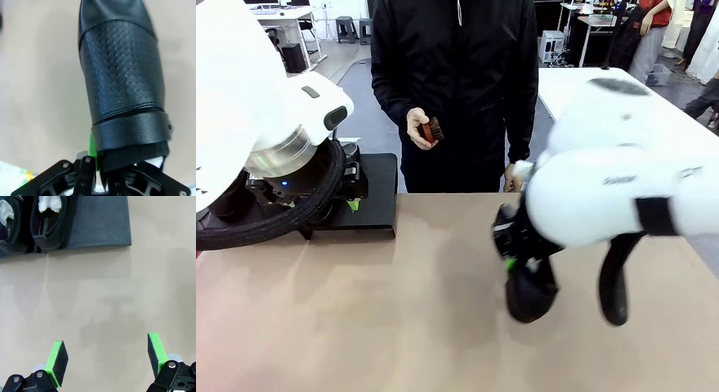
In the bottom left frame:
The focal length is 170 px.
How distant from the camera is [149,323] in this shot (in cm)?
40.6

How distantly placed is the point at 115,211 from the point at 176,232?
0.639ft

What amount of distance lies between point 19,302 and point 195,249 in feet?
1.700

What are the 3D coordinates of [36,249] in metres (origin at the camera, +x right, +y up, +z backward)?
(-0.148, 0.106, -0.381)

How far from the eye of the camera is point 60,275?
435 mm

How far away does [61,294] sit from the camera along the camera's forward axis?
1.412 feet

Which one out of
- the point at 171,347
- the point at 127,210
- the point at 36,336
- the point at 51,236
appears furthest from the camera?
the point at 36,336

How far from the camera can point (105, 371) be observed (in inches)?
15.84

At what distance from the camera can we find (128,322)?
41.0 cm

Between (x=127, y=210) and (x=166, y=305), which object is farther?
(x=166, y=305)

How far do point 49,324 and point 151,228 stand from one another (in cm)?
38.0

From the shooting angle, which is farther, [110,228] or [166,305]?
[166,305]

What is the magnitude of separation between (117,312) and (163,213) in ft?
1.031

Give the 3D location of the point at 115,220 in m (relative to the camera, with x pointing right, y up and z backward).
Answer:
(0.038, 0.170, -0.362)

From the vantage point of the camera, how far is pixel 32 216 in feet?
0.972

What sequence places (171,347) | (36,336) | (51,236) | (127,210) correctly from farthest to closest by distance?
(36,336)
(171,347)
(127,210)
(51,236)

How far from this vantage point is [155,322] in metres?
0.405

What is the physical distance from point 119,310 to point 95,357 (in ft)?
0.438

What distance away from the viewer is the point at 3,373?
0.423 m

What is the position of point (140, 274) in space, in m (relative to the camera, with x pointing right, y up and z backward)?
(0.108, 0.050, -0.420)

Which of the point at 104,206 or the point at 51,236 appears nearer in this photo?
the point at 51,236

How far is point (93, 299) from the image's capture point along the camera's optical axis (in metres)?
0.423

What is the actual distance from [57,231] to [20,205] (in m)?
0.113
